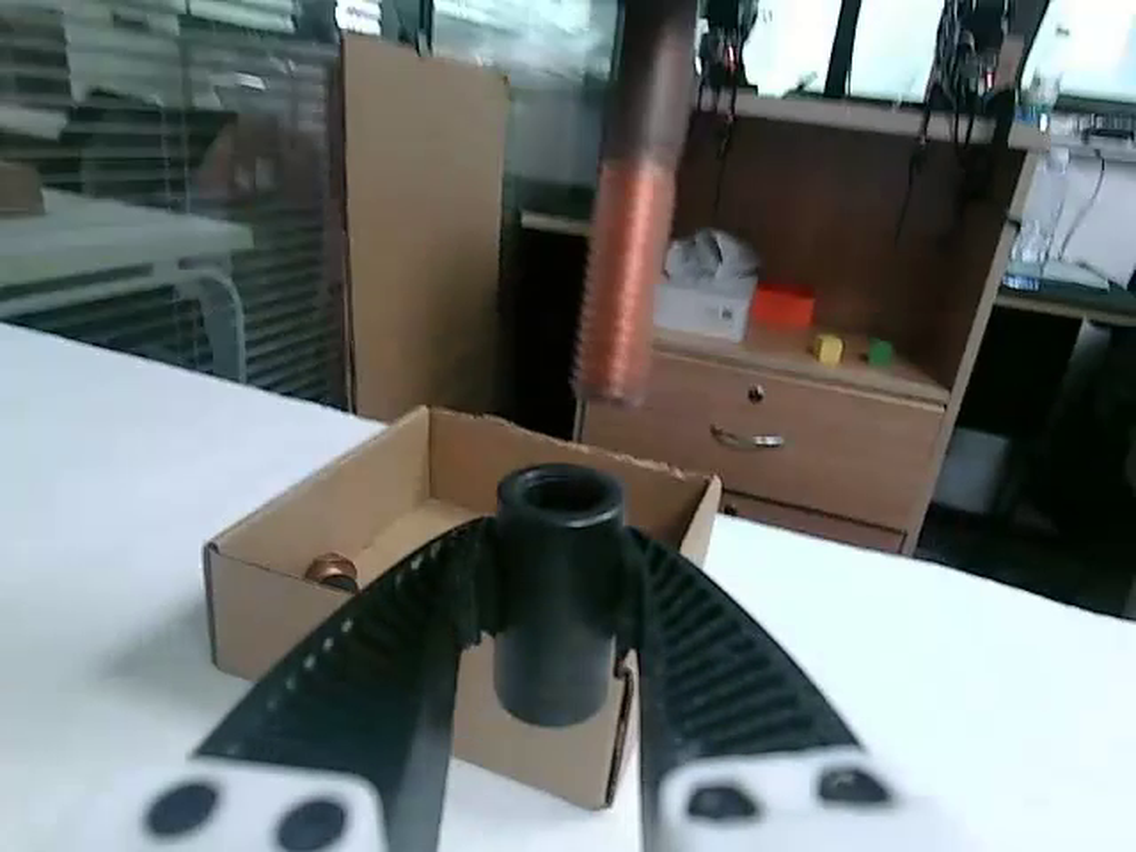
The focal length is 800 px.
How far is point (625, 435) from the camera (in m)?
1.235
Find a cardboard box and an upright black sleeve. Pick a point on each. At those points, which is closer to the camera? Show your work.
Cardboard box: pixel (265, 604), depth: about 26.8 cm
Upright black sleeve: pixel (558, 597), depth: about 12.2 cm
Compare the depths: 12.2 < 26.8
Answer: upright black sleeve
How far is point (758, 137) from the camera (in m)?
1.271
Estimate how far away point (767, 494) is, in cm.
119.4
